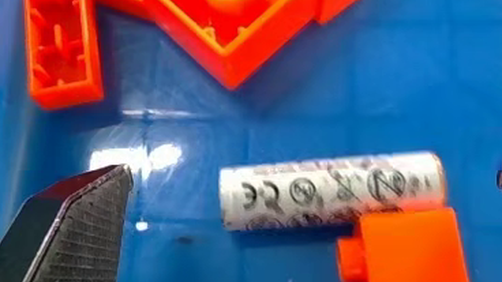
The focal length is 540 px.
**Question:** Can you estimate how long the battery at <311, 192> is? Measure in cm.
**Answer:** Approximately 4.9 centimetres.

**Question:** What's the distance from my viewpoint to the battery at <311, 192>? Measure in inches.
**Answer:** 4.7 inches from the camera.

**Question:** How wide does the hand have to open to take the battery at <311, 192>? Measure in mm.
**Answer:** Best guess: 15 millimetres.

